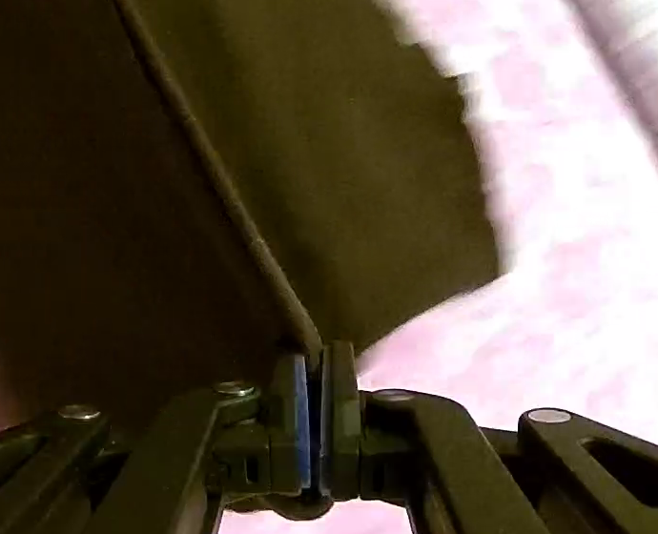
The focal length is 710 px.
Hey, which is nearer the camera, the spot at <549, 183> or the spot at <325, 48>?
The spot at <325, 48>
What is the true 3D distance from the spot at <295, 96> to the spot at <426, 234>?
0.135 m
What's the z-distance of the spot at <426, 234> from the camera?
0.506 m
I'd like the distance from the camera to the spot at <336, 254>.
0.450 m
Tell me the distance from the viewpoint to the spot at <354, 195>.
0.478 m
